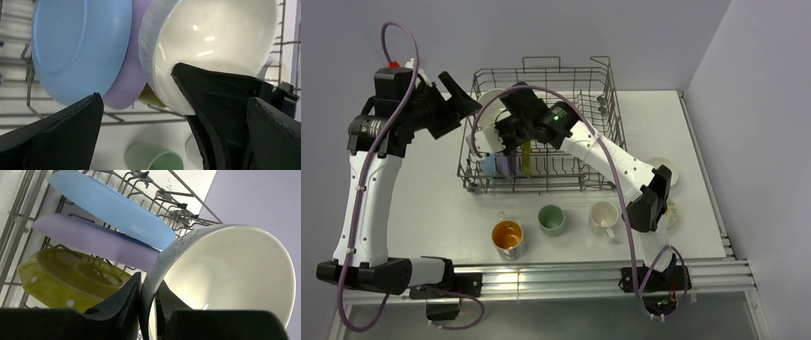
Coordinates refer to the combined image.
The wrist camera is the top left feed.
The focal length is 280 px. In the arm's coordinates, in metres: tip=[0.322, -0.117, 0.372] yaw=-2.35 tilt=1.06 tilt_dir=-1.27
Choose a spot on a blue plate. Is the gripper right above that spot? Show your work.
Blue plate: pixel (79, 32)
Going straight down, the gripper lands at: (62, 83)
Gap right in the image: about 0.008 m
Gap up in the image: about 0.054 m
Image right, in the arm's axes = (cos(yaw), sin(yaw)) = (cos(-2.35), sin(-2.35)) = (-0.703, -0.711)
Image up, in the arm's axes = (-sin(yaw), cos(yaw)) = (0.711, -0.703)
Move = gap right * image right + gap up * image up = 0.008 * (-0.703, -0.711) + 0.054 * (0.711, -0.703) = (0.033, -0.044) m
New position = tip + move = (0.322, -0.117) + (0.033, -0.044) = (0.355, -0.161) m
Length of the move = sqrt(0.033^2 + (-0.044)^2) = 0.055 m
Lined up (within 0.02 m)? 0.055 >= 0.02, so no
